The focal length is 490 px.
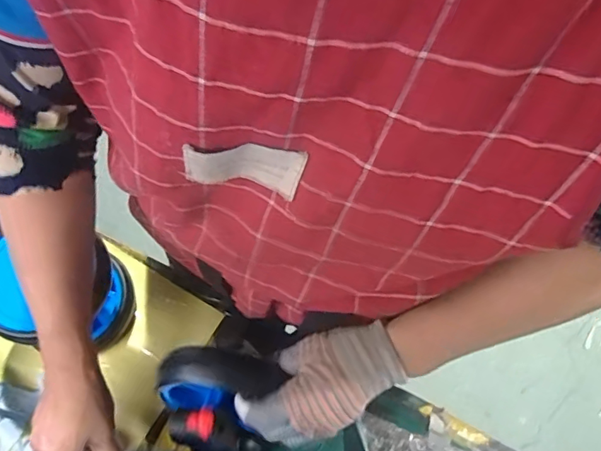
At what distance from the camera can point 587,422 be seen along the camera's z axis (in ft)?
3.99

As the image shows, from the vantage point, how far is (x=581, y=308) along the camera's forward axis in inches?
14.75

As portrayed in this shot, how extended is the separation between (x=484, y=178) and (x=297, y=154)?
0.288 ft

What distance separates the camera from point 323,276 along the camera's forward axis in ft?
1.07

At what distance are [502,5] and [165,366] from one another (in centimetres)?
37.5

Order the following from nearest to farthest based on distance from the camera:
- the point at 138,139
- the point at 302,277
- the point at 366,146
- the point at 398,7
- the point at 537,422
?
the point at 398,7, the point at 366,146, the point at 138,139, the point at 302,277, the point at 537,422

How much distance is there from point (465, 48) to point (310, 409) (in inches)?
11.28

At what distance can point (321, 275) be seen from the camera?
32.6 cm

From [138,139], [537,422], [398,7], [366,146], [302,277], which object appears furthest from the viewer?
[537,422]

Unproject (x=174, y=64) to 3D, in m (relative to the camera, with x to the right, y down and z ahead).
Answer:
(-0.055, -0.069, 0.210)

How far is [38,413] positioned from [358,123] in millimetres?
379

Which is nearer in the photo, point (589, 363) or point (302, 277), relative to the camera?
point (302, 277)

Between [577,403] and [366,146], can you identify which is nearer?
[366,146]

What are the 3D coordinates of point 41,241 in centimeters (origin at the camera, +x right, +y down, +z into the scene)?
(-19.6, 1.2, 35.2)

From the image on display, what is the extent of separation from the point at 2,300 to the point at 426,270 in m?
0.39

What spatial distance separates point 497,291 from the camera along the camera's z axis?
1.217ft

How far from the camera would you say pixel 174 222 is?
1.121 ft

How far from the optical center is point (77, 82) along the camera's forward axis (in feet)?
0.94

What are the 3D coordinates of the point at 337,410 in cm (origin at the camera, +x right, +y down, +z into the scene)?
(2.7, 14.5, 38.7)

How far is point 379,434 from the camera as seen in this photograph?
505mm

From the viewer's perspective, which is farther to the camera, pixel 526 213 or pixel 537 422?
pixel 537 422

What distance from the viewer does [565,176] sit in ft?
0.75

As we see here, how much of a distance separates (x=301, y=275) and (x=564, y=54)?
194 mm
